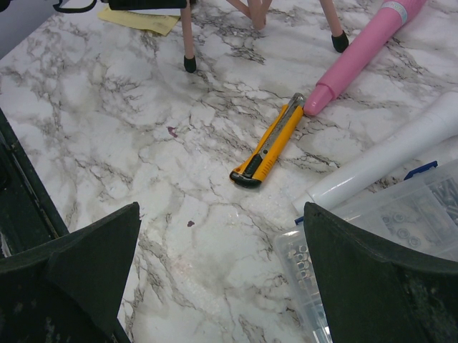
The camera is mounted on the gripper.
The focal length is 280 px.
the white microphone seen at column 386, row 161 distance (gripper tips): 22 cm
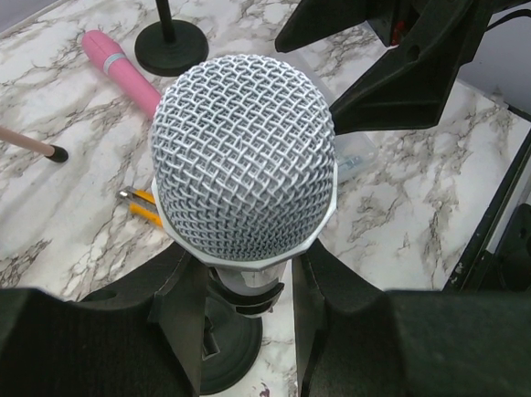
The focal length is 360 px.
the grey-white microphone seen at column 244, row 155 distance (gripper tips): 7 cm
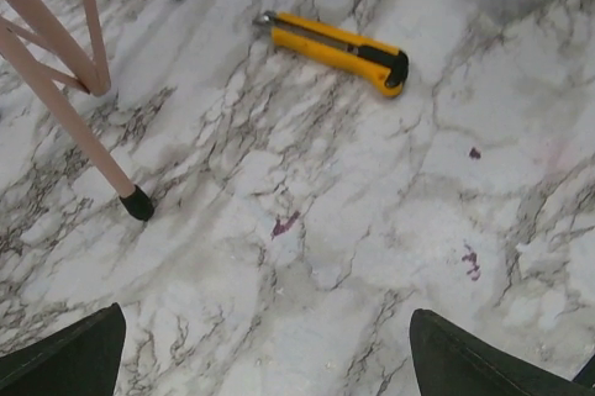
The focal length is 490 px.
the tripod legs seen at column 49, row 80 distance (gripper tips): 24 cm
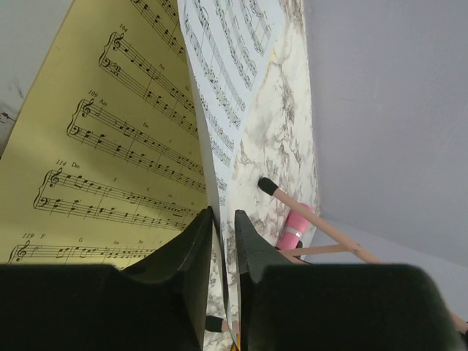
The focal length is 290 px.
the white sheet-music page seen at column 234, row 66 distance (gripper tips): 18 cm
